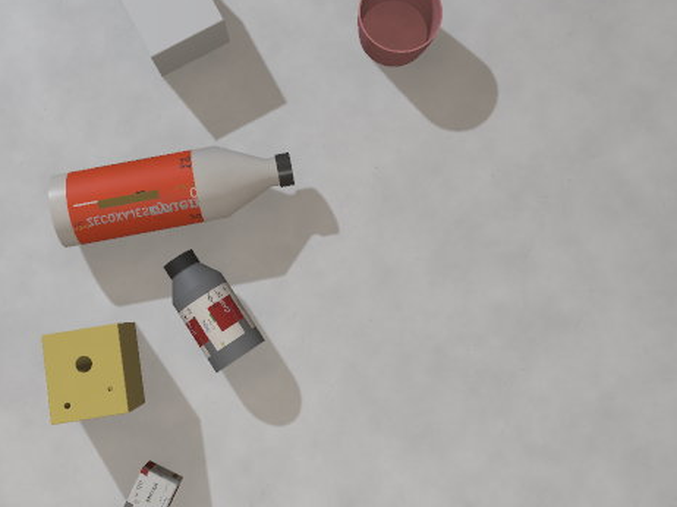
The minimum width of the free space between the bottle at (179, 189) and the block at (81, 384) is 74 mm.
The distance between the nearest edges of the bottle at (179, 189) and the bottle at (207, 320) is 22 mm.
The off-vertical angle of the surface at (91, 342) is 90°.
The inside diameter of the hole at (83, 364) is 14 mm.
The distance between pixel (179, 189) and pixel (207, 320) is 114 mm.
